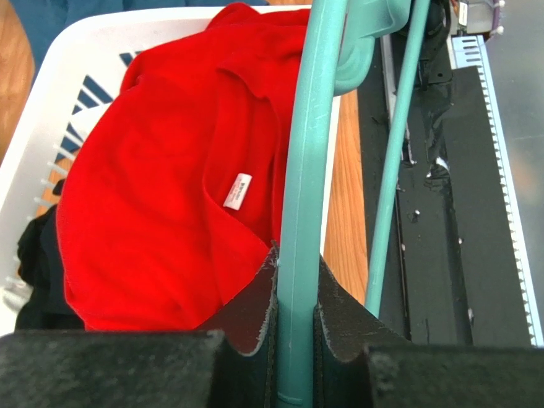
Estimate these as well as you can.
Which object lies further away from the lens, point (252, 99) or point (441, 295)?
point (441, 295)
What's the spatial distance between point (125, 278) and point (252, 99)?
156 mm
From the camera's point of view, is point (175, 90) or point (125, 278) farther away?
point (175, 90)
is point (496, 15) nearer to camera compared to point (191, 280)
no
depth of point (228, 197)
283 mm
